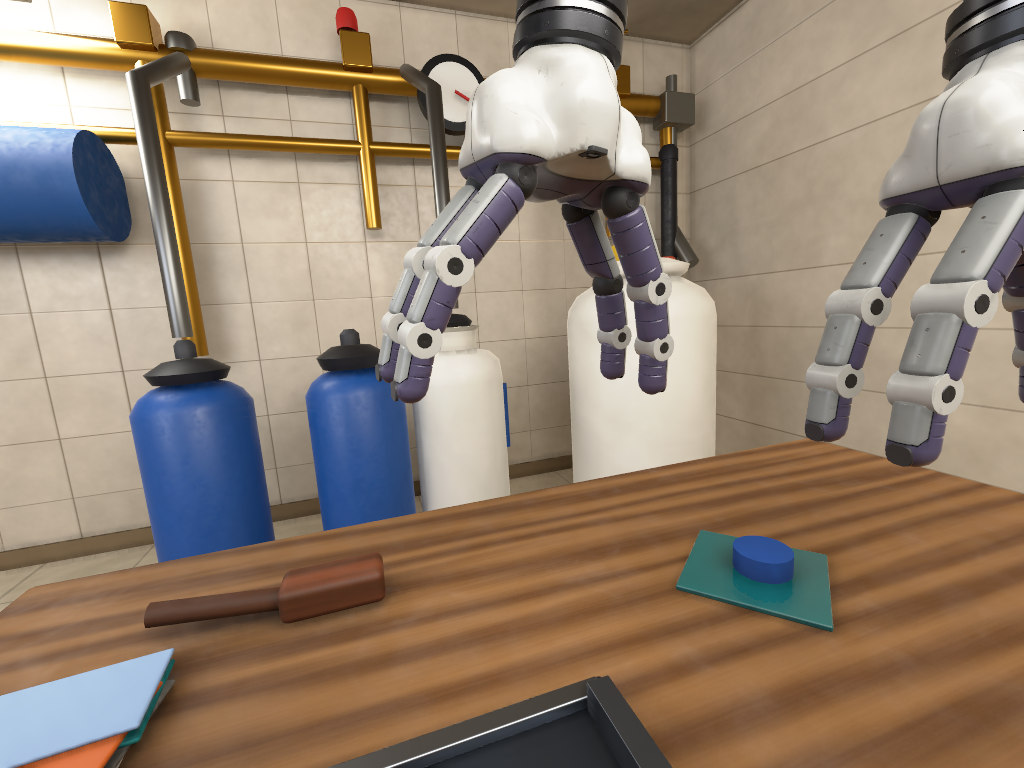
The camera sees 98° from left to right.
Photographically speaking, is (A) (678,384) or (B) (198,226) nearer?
(A) (678,384)

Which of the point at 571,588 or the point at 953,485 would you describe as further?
the point at 953,485

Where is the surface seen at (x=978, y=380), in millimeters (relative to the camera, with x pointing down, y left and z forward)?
(-13, -1796, 1720)

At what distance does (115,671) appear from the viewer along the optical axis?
1.186 ft

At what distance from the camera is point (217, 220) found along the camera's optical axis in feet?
7.321

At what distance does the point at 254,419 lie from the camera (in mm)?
1816

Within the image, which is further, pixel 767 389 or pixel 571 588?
pixel 767 389

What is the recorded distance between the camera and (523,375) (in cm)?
285.6

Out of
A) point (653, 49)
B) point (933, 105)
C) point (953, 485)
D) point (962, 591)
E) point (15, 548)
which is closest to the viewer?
point (933, 105)

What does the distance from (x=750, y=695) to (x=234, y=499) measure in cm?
185.5

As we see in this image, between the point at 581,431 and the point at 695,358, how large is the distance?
0.574m

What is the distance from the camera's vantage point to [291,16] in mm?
2218

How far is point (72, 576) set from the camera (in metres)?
2.041

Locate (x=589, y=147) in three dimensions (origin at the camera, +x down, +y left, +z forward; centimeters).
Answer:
(-16.4, -5.4, 31.0)

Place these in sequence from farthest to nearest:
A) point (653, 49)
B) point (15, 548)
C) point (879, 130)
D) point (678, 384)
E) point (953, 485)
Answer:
point (653, 49) > point (15, 548) > point (879, 130) > point (678, 384) > point (953, 485)

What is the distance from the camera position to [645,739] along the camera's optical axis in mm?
261

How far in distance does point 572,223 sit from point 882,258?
0.234m

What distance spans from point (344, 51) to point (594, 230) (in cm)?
240.7

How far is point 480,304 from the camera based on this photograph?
270.8cm

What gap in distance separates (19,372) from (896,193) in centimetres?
309.6

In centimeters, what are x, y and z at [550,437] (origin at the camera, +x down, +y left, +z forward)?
(35.6, -25.6, 297.4)

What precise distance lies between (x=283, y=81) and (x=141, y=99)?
0.769 metres

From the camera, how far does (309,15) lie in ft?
7.351
